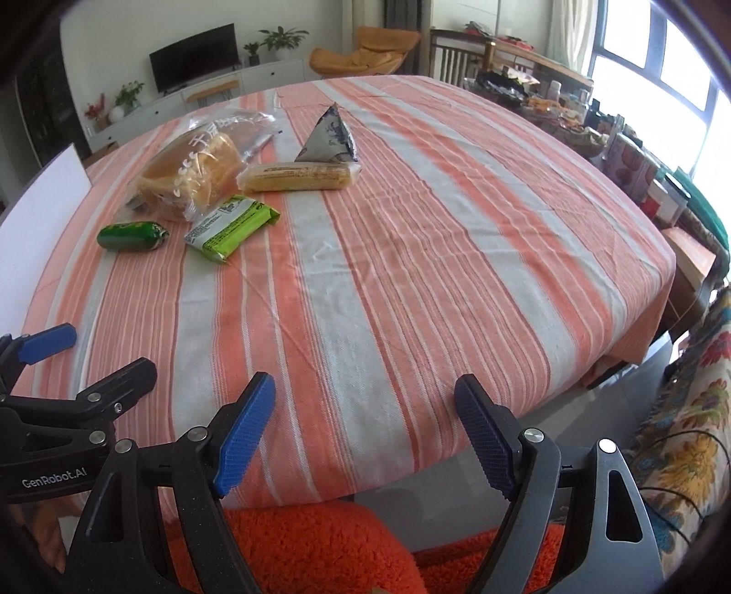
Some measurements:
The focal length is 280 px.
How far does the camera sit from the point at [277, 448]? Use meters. 0.102
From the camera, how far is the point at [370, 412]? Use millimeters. 112
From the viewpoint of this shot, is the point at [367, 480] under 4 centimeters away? No
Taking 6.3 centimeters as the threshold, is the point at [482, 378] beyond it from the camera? Yes
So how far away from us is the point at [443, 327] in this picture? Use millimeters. 134
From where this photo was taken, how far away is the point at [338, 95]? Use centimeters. 39.1
